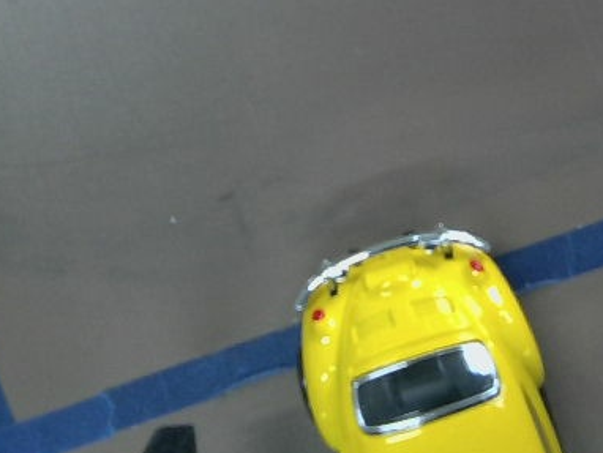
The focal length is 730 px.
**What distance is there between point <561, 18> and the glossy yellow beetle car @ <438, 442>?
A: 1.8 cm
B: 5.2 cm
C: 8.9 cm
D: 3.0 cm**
C

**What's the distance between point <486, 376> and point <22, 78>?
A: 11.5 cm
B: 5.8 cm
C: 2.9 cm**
A

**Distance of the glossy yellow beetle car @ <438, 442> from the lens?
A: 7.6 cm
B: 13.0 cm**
B

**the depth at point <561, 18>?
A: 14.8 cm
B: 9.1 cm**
A

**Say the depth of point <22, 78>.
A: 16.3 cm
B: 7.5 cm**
A

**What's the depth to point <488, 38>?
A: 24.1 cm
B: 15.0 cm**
B

